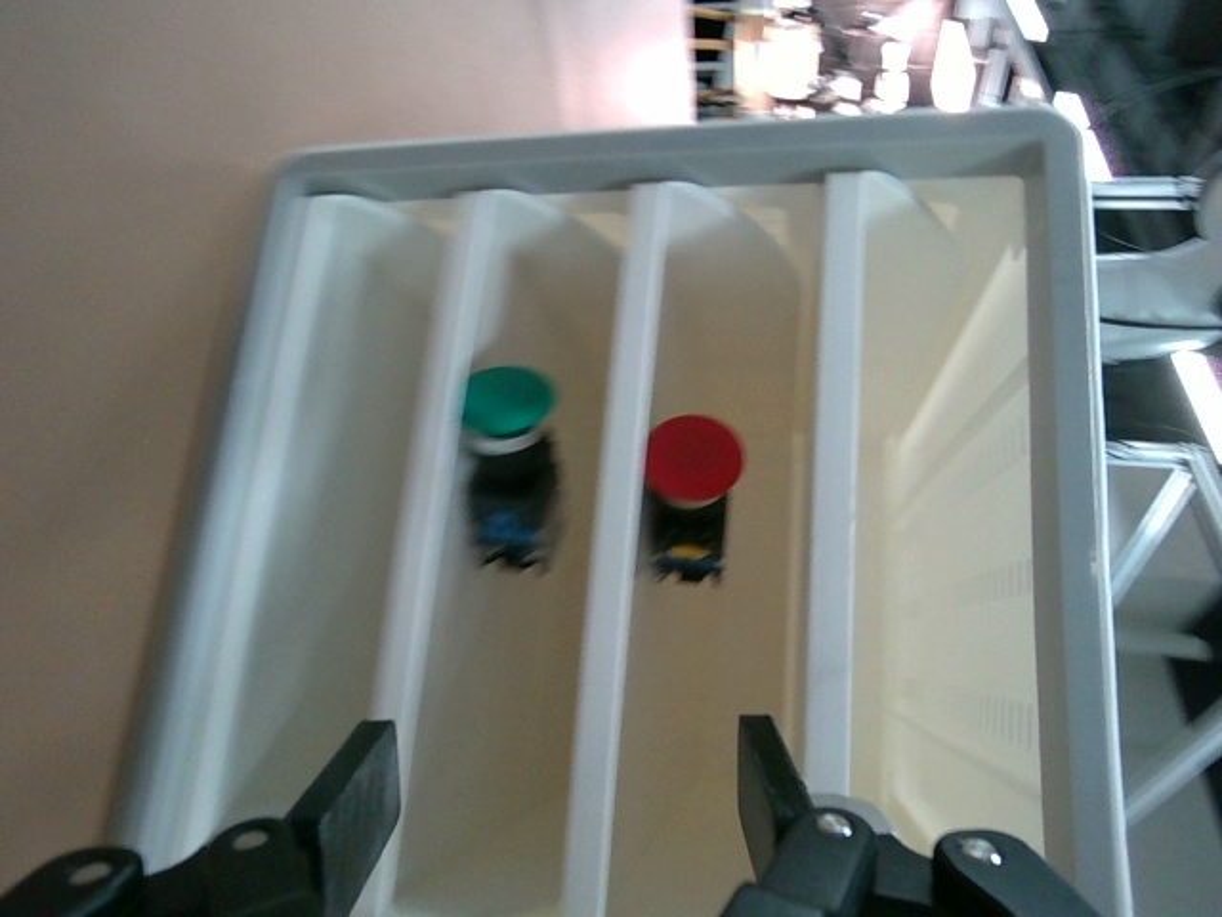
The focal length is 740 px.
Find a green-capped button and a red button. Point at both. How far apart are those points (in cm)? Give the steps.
Green-capped button: at (508, 405), depth: about 26.1 cm
Red button: at (690, 465), depth: about 26.8 cm
Offset across the image: about 6.8 cm
Depth offset = 26.8 - 26.1 = 0.7 cm
Total distance = sqrt(offset across the image^2 + depth offset^2) = sqrt(6.8^2 + 0.7^2) = 6.8 cm
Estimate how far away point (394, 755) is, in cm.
15.4
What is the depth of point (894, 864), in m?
0.108
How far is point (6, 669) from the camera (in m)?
0.202
